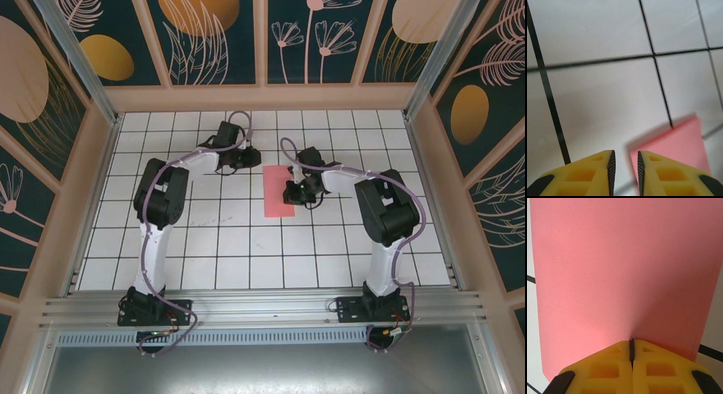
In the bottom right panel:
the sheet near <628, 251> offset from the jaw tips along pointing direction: 1.2cm
